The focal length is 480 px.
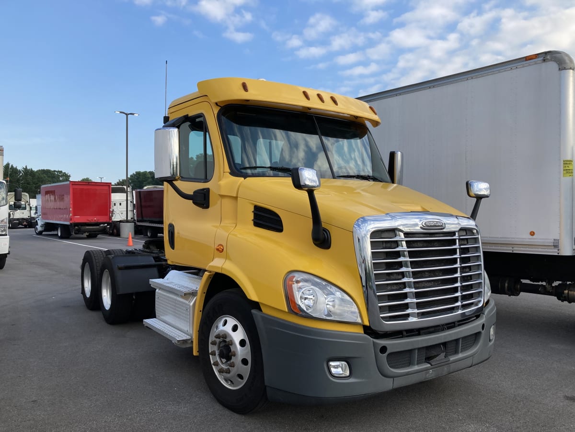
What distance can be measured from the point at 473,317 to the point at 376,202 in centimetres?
126

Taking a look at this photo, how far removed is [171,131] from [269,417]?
255cm

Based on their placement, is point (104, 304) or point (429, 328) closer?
point (429, 328)

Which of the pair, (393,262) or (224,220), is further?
(224,220)

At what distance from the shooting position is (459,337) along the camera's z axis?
146 inches

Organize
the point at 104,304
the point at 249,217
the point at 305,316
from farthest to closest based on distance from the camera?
the point at 104,304 > the point at 249,217 > the point at 305,316

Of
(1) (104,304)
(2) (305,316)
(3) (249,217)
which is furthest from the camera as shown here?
(1) (104,304)

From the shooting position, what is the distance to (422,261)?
354 centimetres

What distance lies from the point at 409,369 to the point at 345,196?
139 cm

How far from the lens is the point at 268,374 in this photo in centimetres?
345

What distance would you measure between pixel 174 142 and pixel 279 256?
1583mm

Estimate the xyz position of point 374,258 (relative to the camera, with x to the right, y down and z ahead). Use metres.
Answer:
(0.60, 0.29, 3.33)

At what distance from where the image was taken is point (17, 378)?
4.77 meters

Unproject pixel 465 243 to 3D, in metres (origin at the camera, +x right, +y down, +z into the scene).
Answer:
(1.44, 0.22, 3.90)

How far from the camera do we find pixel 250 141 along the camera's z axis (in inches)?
173

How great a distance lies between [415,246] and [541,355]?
3279 millimetres

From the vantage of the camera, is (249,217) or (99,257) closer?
(249,217)

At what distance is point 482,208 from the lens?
6449 millimetres

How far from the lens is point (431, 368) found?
3518mm

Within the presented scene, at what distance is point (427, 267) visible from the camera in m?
3.56

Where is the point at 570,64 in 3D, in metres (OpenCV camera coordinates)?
(3.33, -1.78, 5.68)

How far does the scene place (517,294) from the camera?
22.3ft

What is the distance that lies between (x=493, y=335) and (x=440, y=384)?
80cm
